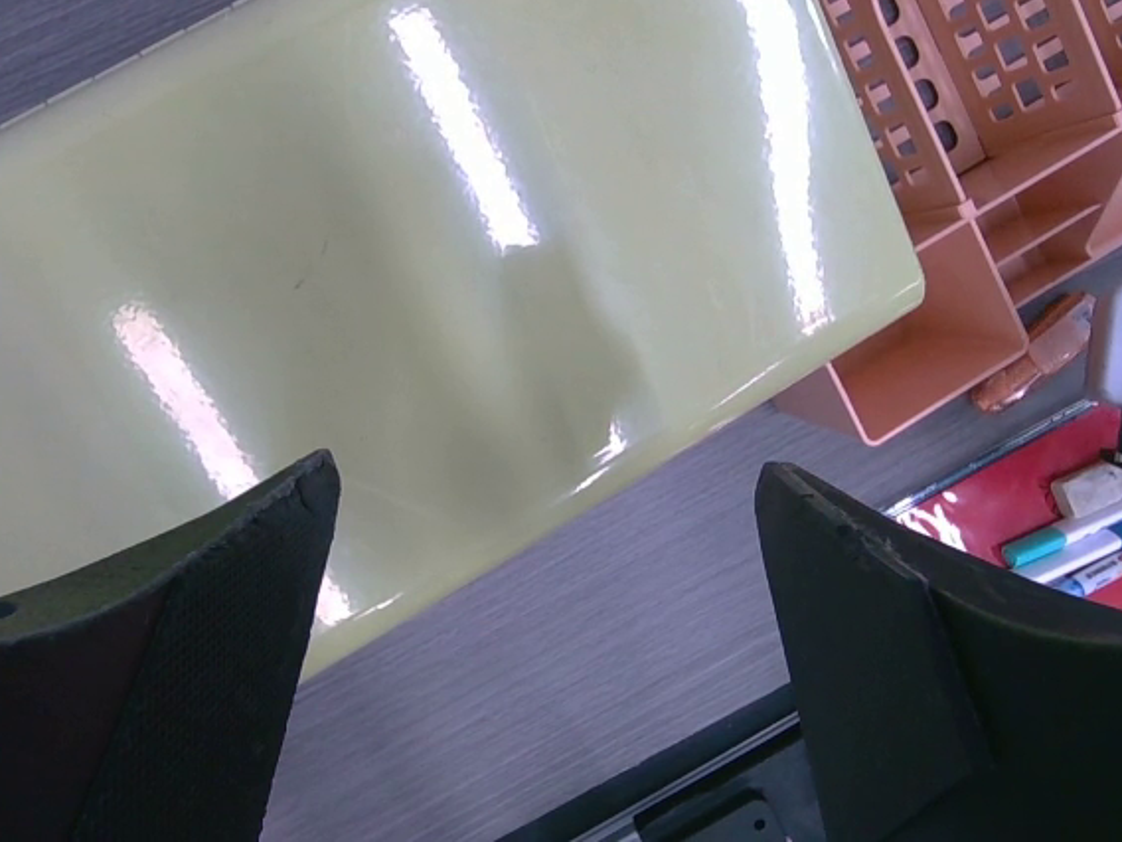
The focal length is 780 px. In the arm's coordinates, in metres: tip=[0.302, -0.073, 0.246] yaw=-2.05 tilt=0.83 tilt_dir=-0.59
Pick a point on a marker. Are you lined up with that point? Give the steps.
Marker: at (1095, 546)
Going straight down, the gripper lands at: (534, 435)
Gap right in the picture ≈ 0.312 m
Gap up in the picture ≈ -0.086 m
Picture right, in the arm's axes = (cos(yaw), sin(yaw)) = (cos(-2.05), sin(-2.05)) = (-0.461, -0.887)
Picture up, in the arm's axes = (-sin(yaw), cos(yaw)) = (0.887, -0.461)
Move = gap right × picture right + gap up × picture up = 0.312 × (-0.461, -0.887) + (-0.086) × (0.887, -0.461) = (-0.220, -0.237) m
Target = tip + move = (0.302, -0.073) + (-0.220, -0.237) = (0.082, -0.310) m
Length of the move = √((-0.220)² + (-0.237)²) = 0.323 m
Lined up (within 0.02 m)? 0.323 ≥ 0.02, so no
